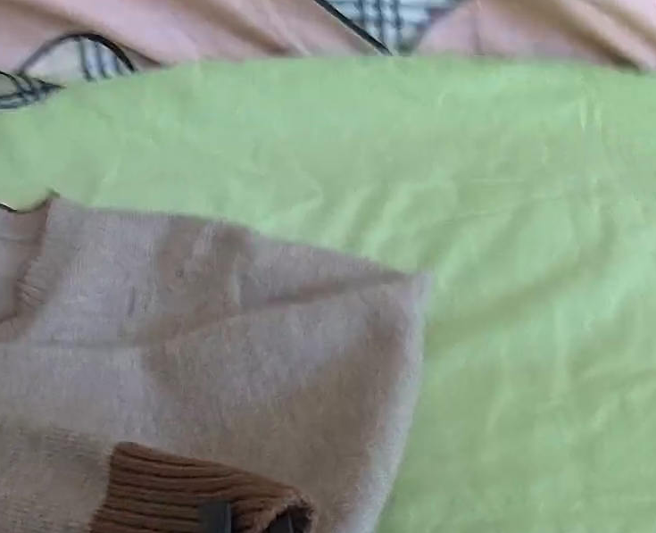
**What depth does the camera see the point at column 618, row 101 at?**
343 mm

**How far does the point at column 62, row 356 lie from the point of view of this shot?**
216 mm

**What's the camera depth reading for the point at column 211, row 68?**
381 mm

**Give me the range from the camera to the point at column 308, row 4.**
364 mm

